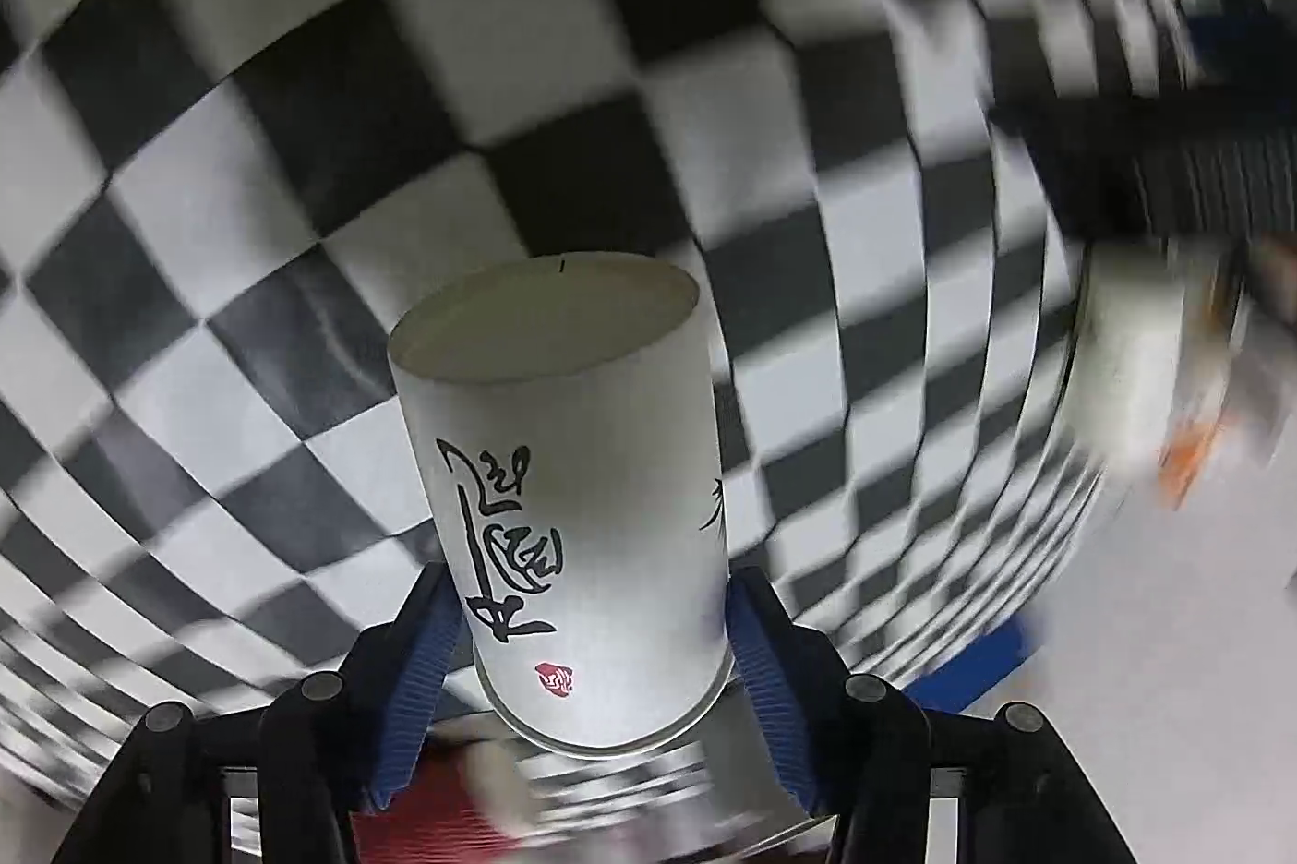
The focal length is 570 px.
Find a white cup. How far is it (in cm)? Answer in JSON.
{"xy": [552, 383], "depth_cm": 7.6}
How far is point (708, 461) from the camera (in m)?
0.096
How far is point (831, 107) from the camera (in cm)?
11.8
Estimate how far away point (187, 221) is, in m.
0.097
